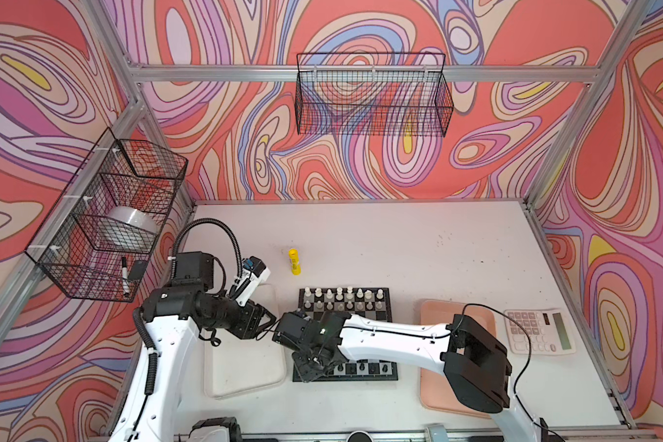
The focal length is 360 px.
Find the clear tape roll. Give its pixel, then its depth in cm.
(141, 219), 74.6 cm
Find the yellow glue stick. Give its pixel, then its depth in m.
(293, 253), 0.989 m
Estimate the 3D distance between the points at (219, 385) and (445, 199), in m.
0.922
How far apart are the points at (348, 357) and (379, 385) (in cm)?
29.6
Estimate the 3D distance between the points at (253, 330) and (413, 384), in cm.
41.8
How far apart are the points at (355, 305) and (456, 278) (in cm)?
31.9
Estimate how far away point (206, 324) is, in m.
0.616
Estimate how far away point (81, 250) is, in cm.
72.2
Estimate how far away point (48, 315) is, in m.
0.683
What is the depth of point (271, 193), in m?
1.244
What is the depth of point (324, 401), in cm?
83.5
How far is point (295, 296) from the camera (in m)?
0.995
